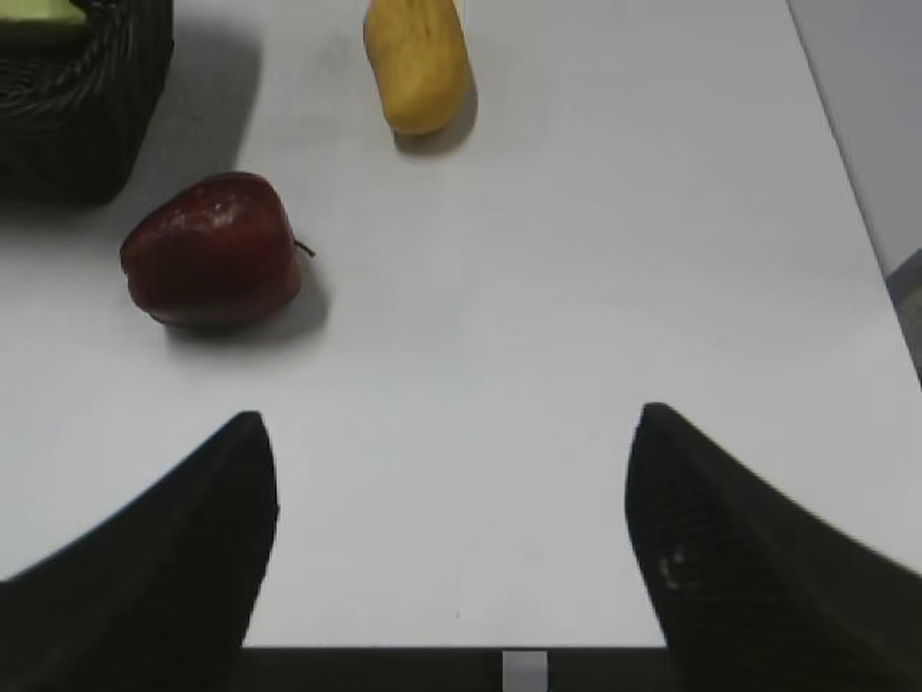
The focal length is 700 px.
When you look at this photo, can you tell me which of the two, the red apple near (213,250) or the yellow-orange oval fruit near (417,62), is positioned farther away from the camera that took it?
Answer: The yellow-orange oval fruit is further.
